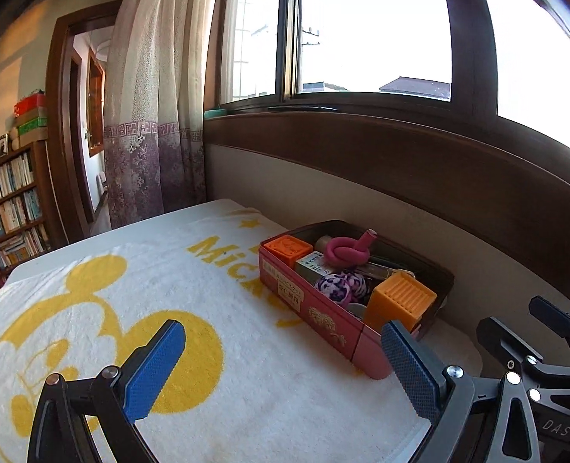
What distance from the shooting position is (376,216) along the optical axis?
367 millimetres

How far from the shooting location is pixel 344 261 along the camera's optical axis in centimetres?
28.9

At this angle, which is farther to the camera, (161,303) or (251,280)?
(251,280)

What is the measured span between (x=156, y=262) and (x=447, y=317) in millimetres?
500

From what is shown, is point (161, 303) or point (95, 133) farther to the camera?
point (95, 133)

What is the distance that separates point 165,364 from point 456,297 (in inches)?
13.70

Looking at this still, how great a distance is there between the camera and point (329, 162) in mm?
414

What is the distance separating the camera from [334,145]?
15.41 inches

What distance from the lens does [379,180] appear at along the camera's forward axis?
33.6cm

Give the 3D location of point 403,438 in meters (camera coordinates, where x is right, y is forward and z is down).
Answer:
(0.106, 0.128, 0.177)

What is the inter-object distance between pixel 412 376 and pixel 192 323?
0.27m

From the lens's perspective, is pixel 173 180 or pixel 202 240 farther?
pixel 173 180

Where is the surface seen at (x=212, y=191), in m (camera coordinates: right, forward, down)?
(-0.328, 1.041, -0.187)

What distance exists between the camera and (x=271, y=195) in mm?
623

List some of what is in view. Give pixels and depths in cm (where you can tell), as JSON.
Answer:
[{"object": "white towel", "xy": [210, 328], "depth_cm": 26.1}, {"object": "purple-and-white rope ball", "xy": [341, 286]}]

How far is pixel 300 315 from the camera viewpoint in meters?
0.28

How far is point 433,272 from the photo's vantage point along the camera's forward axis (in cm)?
29.2

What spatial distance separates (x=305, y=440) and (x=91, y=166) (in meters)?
3.63
